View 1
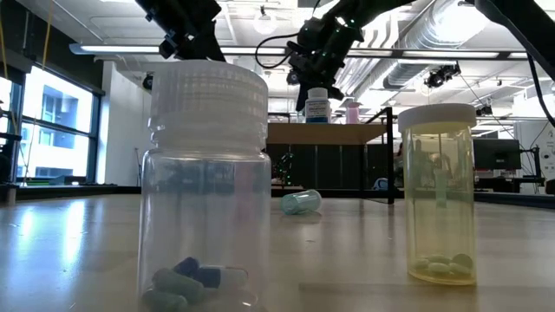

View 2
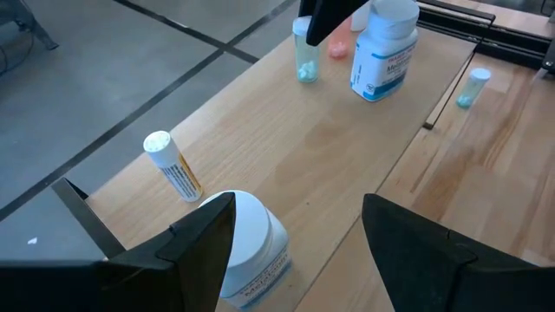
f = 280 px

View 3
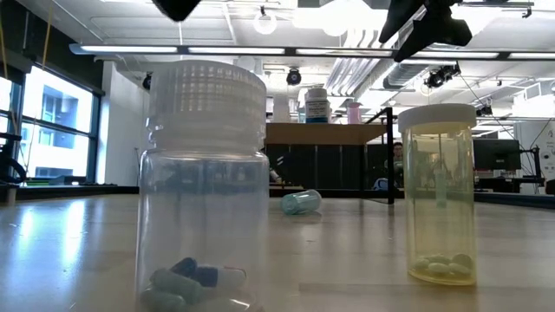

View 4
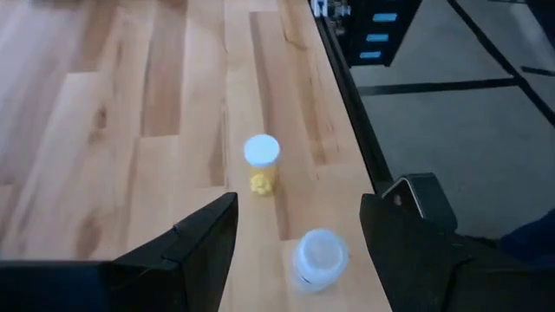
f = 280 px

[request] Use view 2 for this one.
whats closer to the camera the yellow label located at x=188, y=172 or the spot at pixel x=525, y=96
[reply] The yellow label located at x=188, y=172
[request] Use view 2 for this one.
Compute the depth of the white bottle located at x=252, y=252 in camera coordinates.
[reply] Approximately 12.4cm
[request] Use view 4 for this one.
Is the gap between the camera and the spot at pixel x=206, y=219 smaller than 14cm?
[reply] Yes
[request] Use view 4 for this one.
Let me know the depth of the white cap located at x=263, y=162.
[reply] Approximately 20.7cm
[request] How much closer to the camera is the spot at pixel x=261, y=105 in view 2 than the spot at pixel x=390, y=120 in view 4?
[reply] 114.5cm
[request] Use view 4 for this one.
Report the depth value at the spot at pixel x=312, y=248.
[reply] Approximately 17.2cm
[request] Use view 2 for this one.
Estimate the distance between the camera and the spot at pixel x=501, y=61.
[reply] Approximately 51.5cm
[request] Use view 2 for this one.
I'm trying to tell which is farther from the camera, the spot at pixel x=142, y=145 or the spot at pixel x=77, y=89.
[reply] The spot at pixel x=77, y=89
